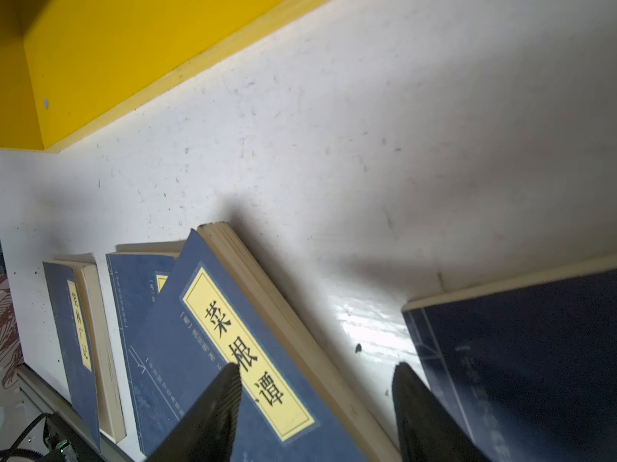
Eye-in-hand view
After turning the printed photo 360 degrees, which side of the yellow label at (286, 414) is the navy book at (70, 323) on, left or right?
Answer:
left
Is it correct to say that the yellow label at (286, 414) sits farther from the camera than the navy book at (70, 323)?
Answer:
no
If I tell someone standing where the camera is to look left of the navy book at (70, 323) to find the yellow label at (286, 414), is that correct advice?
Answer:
no
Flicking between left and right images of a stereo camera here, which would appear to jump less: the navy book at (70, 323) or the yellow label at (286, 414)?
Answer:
the navy book
